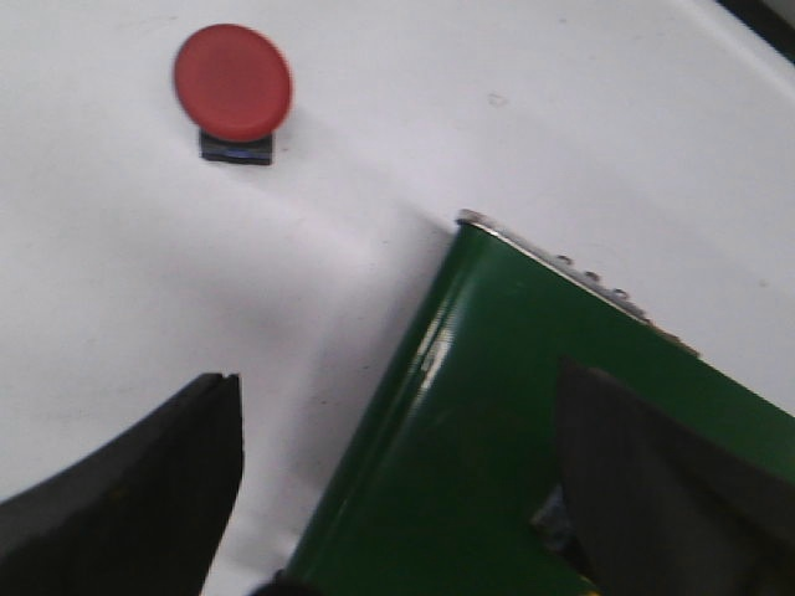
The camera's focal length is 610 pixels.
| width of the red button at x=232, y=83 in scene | 37 millimeters |
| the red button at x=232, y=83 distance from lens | 202 millimeters |
